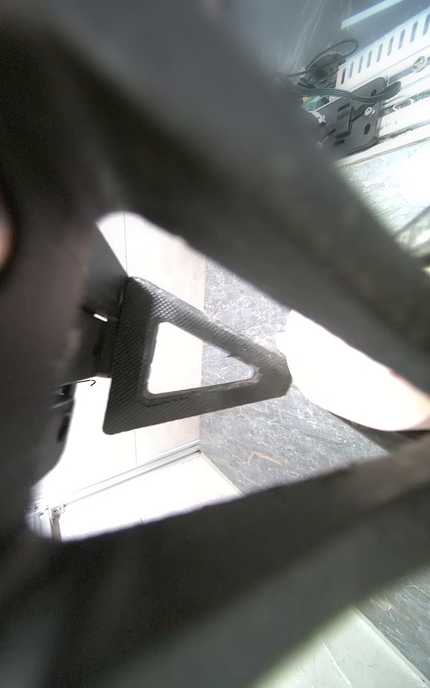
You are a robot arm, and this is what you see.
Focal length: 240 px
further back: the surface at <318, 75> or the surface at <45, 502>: The surface at <45, 502>.
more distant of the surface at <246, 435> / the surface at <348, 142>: The surface at <246, 435>.
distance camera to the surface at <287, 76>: 34.0 cm.
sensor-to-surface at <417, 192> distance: 28.7 cm.
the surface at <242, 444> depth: 60.8 cm.
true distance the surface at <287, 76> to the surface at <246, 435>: 65.4 cm.
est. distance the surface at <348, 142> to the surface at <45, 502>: 92.7 cm.
